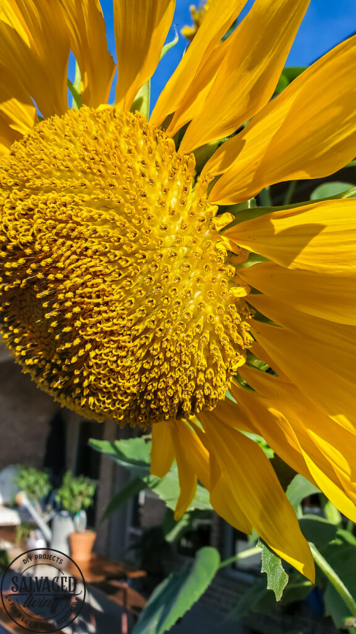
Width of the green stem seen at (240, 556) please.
My estimate is 0.5 centimeters.
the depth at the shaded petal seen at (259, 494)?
33.7 centimeters.
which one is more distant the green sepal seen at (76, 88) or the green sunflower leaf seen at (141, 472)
The green sunflower leaf, by depth.
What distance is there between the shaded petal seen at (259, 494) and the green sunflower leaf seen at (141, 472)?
Approximately 16.9 centimeters.
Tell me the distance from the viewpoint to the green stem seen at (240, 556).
Somewhere near 59.2 centimeters.
